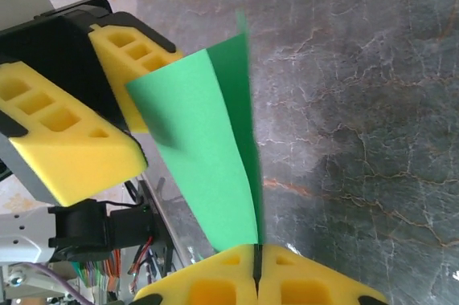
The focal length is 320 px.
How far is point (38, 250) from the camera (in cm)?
39.9
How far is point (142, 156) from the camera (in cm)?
11.4
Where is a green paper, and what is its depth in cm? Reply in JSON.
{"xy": [179, 100], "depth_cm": 9.6}
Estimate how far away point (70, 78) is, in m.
0.16
